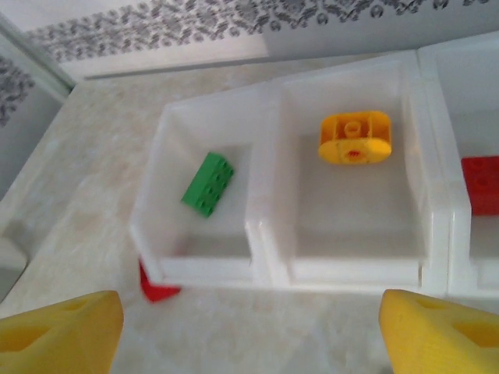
Operator: If this image had been mistakenly mirrored left-to-right, on which side of the yellow-orange lego at [355, 138] would the green lego at [208, 183] appear, right or left?
Robot: Right.
Operator: If a vertical line is drawn on the image halfway between the yellow-orange lego at [355, 138] and the green lego at [208, 183], is the yellow-orange lego at [355, 138] to its left or right?
Robot: Right.
